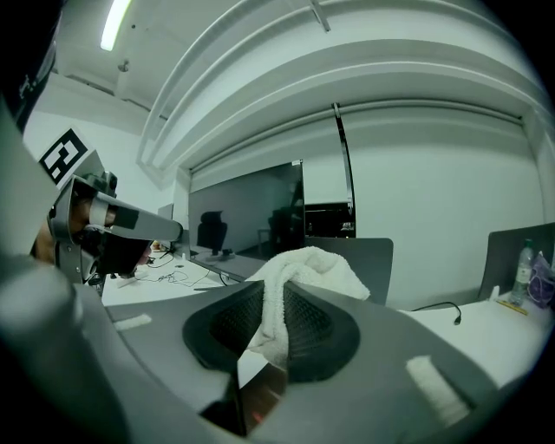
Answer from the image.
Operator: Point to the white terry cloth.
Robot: column 303, row 269
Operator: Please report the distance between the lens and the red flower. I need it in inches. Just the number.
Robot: no red flower visible
